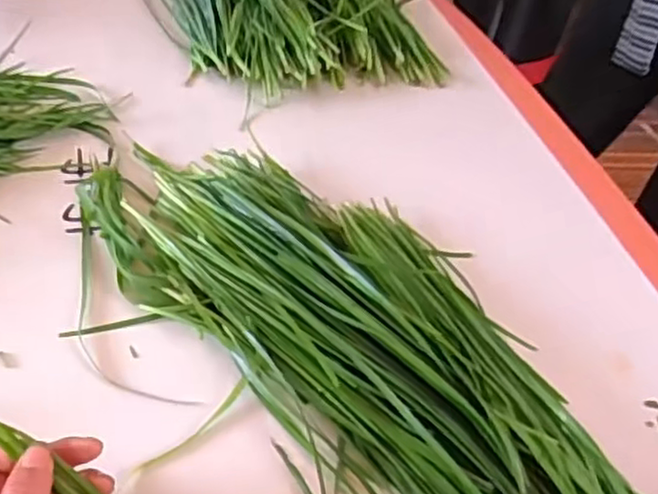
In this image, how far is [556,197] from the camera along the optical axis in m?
0.573

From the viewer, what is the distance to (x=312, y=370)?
40.8 cm

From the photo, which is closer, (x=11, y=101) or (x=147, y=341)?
(x=147, y=341)

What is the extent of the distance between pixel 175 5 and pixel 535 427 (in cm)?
56.6

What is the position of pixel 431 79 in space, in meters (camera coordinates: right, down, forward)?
(0.094, -0.157, 0.682)

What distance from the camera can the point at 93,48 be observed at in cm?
66.2

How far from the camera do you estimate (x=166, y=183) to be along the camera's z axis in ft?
1.618

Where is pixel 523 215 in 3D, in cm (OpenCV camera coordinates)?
(15.0, -2.3, 56.1)

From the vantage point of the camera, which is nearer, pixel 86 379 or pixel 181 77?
pixel 86 379

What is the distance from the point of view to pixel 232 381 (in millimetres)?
410

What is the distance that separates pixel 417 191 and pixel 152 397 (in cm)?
28.5

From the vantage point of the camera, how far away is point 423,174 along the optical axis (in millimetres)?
587

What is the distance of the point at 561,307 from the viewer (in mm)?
507

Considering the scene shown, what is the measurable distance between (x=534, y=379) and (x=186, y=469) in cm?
20.9

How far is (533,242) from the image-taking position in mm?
546

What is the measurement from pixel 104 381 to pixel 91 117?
0.890 feet

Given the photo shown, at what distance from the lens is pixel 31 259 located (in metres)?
0.466

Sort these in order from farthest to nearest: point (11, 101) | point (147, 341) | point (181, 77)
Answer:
point (181, 77) > point (11, 101) > point (147, 341)

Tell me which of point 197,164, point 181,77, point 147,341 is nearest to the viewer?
point 147,341

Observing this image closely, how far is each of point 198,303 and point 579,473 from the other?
0.242 meters

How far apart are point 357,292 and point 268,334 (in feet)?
0.202

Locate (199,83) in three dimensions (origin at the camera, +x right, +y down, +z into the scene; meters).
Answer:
(-0.123, -0.152, 0.644)
